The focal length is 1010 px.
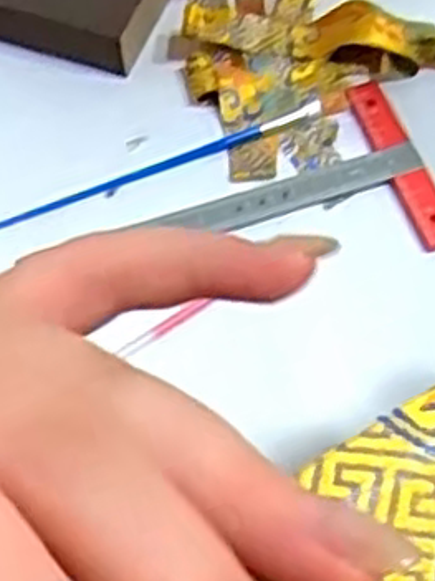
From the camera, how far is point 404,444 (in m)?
0.163

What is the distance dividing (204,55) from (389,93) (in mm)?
83

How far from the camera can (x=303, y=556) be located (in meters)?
0.141

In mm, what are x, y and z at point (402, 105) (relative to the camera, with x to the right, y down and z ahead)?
(82, -81, 443)

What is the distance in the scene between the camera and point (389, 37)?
439 millimetres

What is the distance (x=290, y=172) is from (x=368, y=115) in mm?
45

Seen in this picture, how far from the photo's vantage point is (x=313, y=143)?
428 millimetres

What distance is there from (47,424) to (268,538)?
3.5 cm

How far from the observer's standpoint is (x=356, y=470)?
0.161 meters

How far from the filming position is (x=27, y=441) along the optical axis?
138mm

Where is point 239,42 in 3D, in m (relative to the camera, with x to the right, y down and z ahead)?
(0.010, -0.109, 0.446)

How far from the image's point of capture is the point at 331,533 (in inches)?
5.62

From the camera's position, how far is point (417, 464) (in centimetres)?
16.2

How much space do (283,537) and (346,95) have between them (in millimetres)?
324

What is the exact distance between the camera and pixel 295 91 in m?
0.439

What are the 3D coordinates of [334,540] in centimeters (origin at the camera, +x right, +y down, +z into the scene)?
(1.7, 3.5, 14.2)
